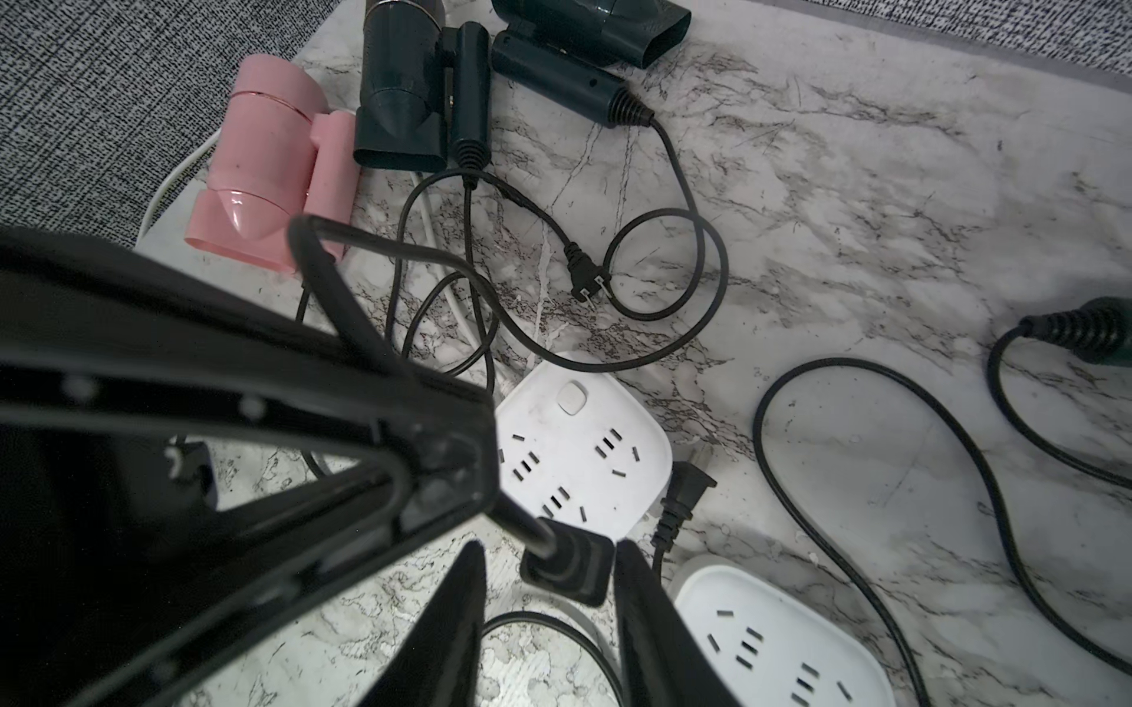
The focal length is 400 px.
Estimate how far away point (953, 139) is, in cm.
27.2
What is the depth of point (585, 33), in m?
0.306
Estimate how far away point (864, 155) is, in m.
0.280
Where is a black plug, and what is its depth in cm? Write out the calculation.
Position in the image: (690, 482)
Edge pixels: (651, 543), (710, 450)
Size in pixels = √((710 - 651)² + (543 - 450)²) = 110 px
Physical size ≈ 6.5 cm
Distance = focal length · physical size / size in pixels = 400 · 6.5 / 110 = 23.6 cm
